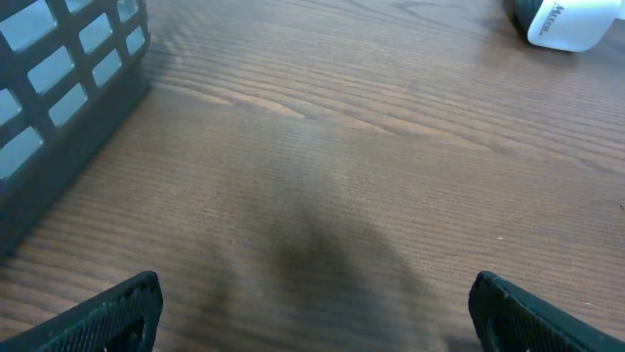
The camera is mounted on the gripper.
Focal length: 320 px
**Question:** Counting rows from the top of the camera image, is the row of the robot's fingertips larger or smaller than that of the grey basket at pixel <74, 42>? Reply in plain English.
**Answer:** The row number is larger for the robot's fingertips.

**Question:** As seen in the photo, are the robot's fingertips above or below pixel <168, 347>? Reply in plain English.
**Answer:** In the photo, the robot's fingertips are above pixel <168, 347>.

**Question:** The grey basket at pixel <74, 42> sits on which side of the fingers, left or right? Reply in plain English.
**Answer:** Horizontally, the grey basket at pixel <74, 42> is offset from the gripper to the left.

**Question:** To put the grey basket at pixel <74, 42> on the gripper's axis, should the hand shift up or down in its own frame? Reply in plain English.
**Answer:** For pointing at the grey basket at pixel <74, 42>, the required vertical shift in the gripper frame is up.

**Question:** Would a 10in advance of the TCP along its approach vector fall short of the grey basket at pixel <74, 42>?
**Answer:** No.

